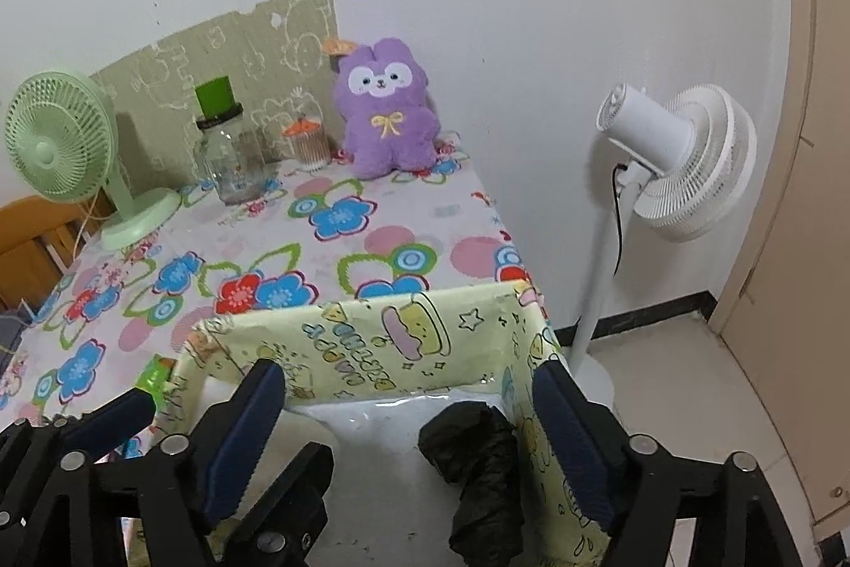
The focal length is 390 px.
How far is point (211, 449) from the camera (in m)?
0.071
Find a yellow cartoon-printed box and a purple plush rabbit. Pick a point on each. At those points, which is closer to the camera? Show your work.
Yellow cartoon-printed box: pixel (478, 339), depth ≈ 21.9 cm
Purple plush rabbit: pixel (380, 85), depth ≈ 50.8 cm
Comparison: 21.9 < 50.8
Answer: yellow cartoon-printed box
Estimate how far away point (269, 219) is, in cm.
49.6
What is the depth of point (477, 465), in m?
0.175
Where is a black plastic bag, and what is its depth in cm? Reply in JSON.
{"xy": [468, 441], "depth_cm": 19.2}
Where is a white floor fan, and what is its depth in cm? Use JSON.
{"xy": [692, 151], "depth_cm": 47.6}
